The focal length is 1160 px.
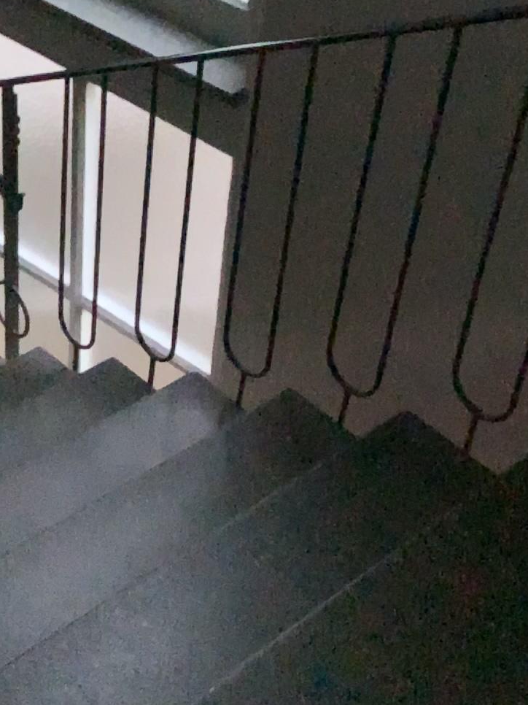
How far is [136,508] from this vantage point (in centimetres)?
227

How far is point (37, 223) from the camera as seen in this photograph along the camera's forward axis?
4156mm

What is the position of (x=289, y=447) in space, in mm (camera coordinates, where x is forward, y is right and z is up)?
(2373, 52, -189)

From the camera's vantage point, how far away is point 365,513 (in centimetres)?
204

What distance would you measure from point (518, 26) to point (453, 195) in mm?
398

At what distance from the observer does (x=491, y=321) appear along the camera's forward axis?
2.46 metres

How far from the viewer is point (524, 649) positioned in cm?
168

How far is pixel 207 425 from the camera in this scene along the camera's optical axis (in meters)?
2.59

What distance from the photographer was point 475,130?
230cm

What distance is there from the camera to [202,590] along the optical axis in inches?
76.0

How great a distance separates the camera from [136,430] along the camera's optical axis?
2644mm

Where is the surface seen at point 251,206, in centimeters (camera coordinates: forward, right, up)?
(286, -3, 36)

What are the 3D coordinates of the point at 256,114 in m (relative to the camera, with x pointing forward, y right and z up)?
(2.73, -0.02, 0.57)
